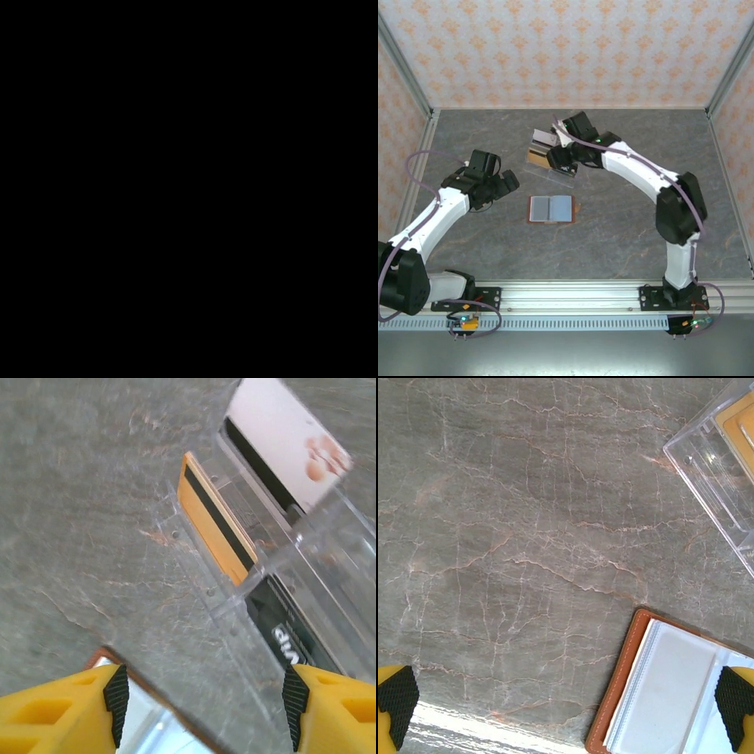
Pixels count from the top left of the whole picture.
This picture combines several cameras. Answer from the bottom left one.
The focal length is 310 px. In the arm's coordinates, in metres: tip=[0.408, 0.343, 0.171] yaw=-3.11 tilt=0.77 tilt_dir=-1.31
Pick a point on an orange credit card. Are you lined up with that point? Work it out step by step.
Orange credit card: pixel (213, 518)
Spot straight below the gripper: (247, 663)
Gap right in the image: about -0.013 m
Gap up in the image: about 0.093 m
Image right, in the arm's axes = (cos(yaw), sin(yaw)) = (cos(-3.11), sin(-3.11)) = (-1.000, -0.032)
Image up, in the arm's axes = (-sin(yaw), cos(yaw)) = (0.032, -1.000)
Move = gap right * image right + gap up * image up = -0.013 * (-1.000, -0.032) + 0.093 * (0.032, -1.000) = (0.016, -0.093) m
New position = tip + move = (0.408, 0.343) + (0.016, -0.093) = (0.424, 0.250) m
Distance to move = sqrt(0.016^2 + (-0.093)^2) = 0.094 m
Lined up (within 0.02 m)? 0.094 >= 0.02, so no
